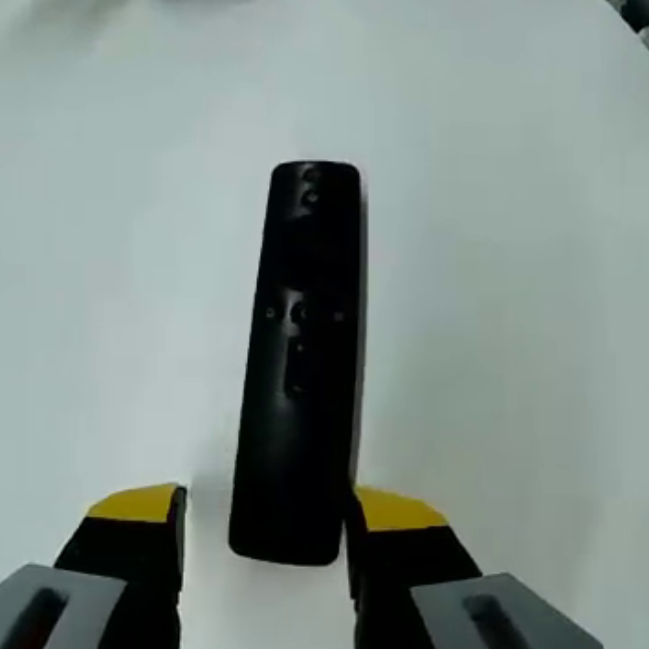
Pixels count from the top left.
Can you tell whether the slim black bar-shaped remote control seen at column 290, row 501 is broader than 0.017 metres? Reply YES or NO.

YES

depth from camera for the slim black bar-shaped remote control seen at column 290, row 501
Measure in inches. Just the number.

4.6

